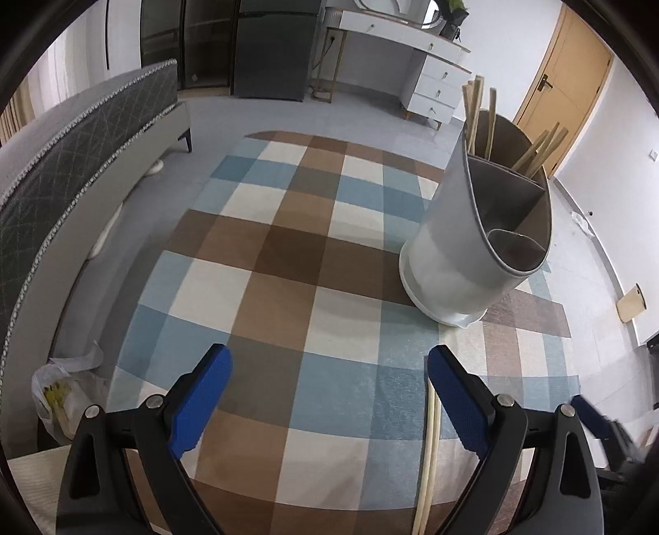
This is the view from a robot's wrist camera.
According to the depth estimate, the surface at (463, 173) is 141 mm from the camera.
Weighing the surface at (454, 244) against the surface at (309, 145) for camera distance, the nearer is the surface at (454, 244).
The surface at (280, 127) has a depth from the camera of 1091 mm.
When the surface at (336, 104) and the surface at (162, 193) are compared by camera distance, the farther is the surface at (336, 104).
